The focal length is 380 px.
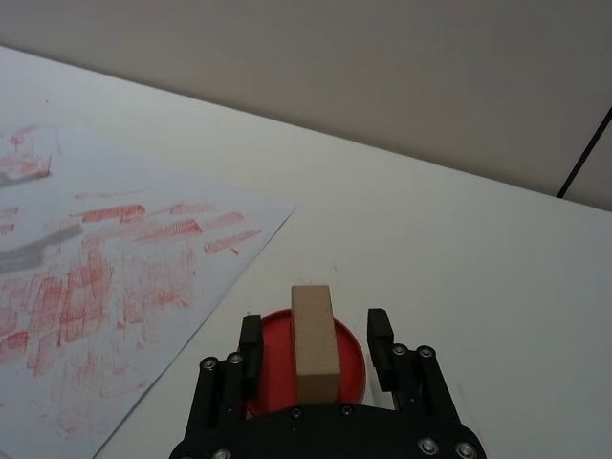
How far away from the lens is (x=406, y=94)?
1.085ft

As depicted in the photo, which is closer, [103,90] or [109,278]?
[109,278]

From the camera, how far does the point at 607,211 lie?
1.013 ft

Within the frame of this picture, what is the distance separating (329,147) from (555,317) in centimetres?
23.2

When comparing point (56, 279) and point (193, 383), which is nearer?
point (193, 383)

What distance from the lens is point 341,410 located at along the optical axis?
0.11m

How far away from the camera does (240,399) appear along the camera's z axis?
0.13 metres

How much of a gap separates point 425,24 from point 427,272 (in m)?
0.19

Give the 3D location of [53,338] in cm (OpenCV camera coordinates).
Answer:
(-13.5, 5.9, 20.1)

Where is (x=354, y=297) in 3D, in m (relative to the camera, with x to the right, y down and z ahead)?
(0.033, 0.044, 0.244)

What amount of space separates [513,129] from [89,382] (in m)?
0.34

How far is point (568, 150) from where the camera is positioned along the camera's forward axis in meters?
0.30

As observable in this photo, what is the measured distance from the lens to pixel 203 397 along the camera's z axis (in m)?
0.13

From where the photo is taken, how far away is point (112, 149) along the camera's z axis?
0.34 m

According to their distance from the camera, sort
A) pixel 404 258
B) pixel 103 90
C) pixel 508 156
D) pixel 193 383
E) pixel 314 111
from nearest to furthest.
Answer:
pixel 193 383 → pixel 404 258 → pixel 508 156 → pixel 314 111 → pixel 103 90

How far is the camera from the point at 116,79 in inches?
17.80

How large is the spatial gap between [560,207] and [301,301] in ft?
0.86
